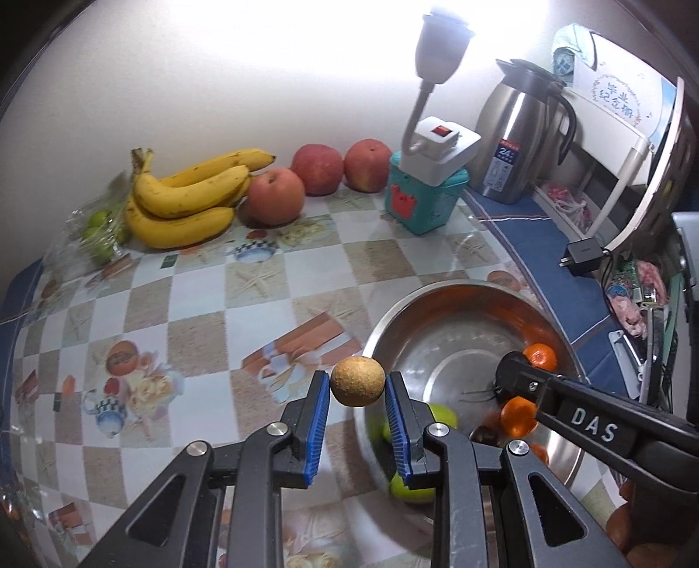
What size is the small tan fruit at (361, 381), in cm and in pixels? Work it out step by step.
Actual size ≈ 2.5 cm
Opposite edges: (330, 381), (385, 381)
Size in the image = 385 − 330 = 55 px
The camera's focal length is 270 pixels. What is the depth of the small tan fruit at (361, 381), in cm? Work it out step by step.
Distance = focal length × actual size ÷ size in the image = 270 × 2.5 ÷ 55 = 12.3 cm
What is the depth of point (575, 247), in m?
0.31
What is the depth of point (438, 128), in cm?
20.4
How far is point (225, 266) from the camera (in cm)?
26.7
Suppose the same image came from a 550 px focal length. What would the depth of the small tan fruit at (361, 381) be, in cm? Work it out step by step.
Distance = focal length × actual size ÷ size in the image = 550 × 2.5 ÷ 55 = 25.0 cm
